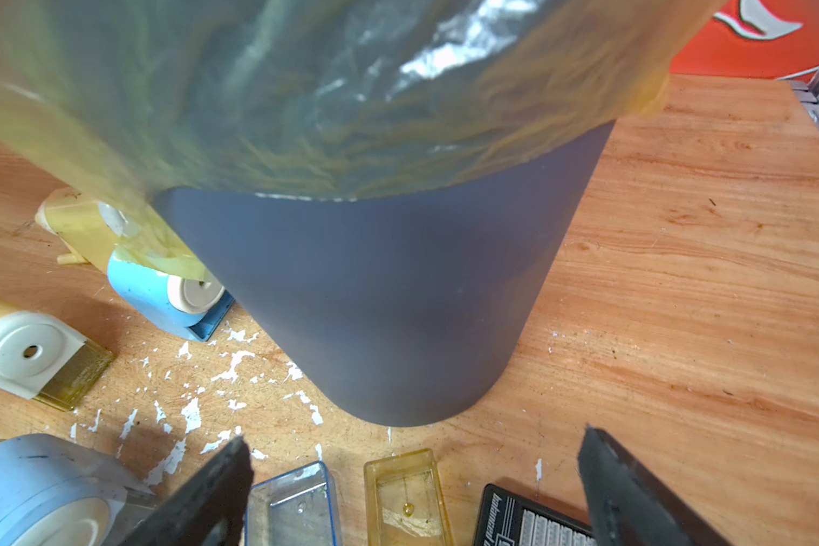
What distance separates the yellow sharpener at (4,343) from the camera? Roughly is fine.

236 mm

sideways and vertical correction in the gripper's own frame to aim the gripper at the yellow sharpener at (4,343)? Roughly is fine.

270 mm to the left / 71 mm down

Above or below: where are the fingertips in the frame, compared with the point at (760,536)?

above

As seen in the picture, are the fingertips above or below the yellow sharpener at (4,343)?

below

